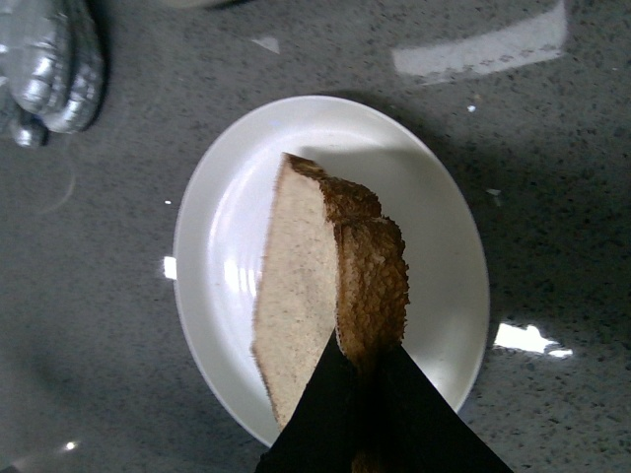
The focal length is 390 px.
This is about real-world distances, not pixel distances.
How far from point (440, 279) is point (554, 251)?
46mm

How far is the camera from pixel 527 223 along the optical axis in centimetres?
15.5

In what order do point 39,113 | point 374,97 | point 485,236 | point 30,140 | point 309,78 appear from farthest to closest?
1. point 30,140
2. point 39,113
3. point 309,78
4. point 374,97
5. point 485,236

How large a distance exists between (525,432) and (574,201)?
0.096 metres

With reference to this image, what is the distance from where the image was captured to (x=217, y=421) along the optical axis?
269 millimetres

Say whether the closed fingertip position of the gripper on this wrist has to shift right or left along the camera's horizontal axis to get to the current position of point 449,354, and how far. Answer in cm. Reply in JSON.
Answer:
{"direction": "right", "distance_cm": 5.1}

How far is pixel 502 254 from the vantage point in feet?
0.528

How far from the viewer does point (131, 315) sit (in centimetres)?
32.1

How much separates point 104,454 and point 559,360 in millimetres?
393

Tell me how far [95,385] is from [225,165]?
27.3 centimetres

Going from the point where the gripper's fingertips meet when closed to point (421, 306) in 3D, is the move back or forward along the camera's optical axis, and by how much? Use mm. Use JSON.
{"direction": "forward", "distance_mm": 81}

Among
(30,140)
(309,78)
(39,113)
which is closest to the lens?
(309,78)

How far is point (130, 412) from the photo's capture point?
0.332 metres

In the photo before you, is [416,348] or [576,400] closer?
[576,400]

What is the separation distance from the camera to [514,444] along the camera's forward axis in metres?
0.164

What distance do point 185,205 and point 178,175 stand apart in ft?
0.140

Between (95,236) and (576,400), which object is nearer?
(576,400)

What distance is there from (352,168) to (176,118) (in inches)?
5.73

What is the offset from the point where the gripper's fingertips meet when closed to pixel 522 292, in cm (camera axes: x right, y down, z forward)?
(7.5, -0.2, 5.8)

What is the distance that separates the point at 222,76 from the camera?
244mm

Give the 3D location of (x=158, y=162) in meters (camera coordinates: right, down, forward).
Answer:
(-0.116, -0.058, 0.286)

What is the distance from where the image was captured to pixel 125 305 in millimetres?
325

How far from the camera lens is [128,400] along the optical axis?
333 mm

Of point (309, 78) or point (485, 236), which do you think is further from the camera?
point (309, 78)

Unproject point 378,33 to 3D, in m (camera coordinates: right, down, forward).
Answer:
(0.029, -0.098, 0.185)

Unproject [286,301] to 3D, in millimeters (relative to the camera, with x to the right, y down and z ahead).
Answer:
(-13, 27, 178)

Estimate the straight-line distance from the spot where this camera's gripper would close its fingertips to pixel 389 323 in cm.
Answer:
2.0
